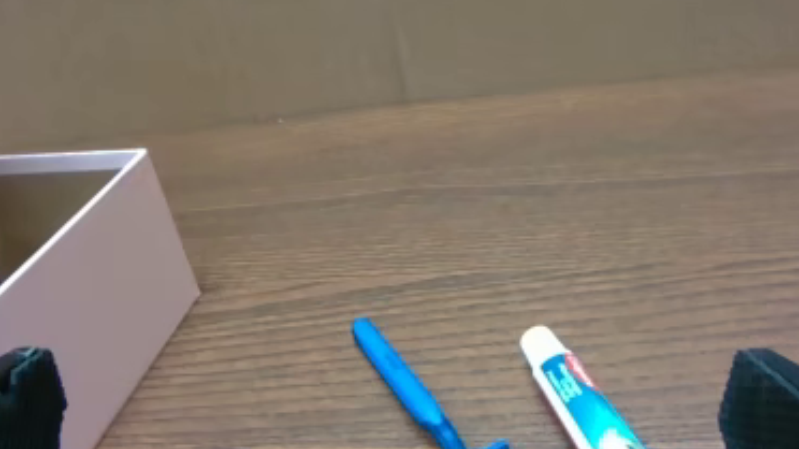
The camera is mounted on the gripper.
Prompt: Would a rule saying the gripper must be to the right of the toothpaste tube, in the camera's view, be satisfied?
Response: no

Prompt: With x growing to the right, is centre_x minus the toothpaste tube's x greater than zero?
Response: no

